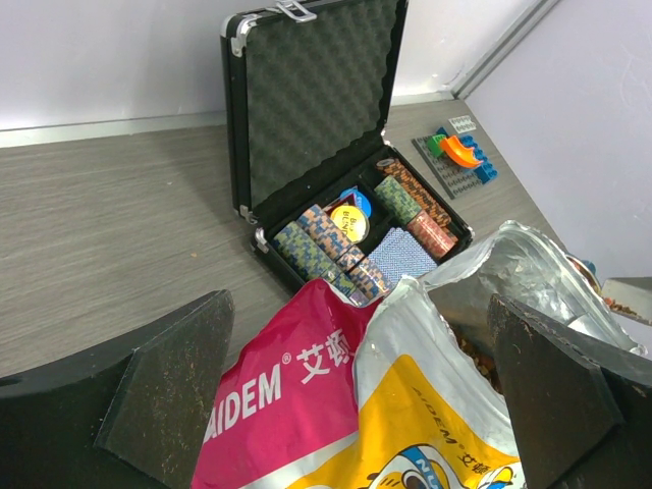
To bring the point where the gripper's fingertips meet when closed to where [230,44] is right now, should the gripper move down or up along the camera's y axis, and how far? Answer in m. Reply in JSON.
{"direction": "up", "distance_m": 0.182}

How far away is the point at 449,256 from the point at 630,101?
461mm

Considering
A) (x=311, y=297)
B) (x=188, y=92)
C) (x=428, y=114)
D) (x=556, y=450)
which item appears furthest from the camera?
(x=428, y=114)

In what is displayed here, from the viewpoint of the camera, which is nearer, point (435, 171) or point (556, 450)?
point (556, 450)

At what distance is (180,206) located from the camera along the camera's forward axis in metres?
0.51

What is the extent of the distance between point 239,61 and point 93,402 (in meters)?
0.35

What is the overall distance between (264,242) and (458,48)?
57.6cm

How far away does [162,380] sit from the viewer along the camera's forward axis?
0.332ft

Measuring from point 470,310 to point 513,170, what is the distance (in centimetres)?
66.1

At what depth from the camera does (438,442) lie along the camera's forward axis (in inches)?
8.48

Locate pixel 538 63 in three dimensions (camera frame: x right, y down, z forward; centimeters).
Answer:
(42.0, -35.8, 83.1)

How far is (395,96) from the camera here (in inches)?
32.79

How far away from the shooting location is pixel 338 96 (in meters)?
0.54

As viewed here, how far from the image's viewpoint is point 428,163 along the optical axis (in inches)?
29.94

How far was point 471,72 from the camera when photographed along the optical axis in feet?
3.00

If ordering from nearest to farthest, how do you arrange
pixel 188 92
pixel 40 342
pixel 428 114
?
1. pixel 40 342
2. pixel 188 92
3. pixel 428 114

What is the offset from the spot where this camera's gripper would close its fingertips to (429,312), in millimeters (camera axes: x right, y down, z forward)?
(37, 12, 50)

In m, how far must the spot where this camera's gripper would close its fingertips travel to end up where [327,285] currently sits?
0.12

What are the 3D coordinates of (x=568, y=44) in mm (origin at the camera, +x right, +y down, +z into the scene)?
(454, -375, 779)

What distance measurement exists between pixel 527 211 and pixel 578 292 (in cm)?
58.7

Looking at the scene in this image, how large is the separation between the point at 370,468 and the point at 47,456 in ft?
0.70

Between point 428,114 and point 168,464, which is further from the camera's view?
point 428,114

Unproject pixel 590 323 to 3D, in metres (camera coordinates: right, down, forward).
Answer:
(0.200, 0.060, 0.314)

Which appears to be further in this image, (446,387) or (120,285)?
(120,285)

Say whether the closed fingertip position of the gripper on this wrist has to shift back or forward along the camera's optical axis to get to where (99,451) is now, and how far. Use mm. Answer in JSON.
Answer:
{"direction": "back", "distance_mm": 70}

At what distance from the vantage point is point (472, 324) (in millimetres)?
384

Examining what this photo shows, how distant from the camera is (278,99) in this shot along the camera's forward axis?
448 millimetres
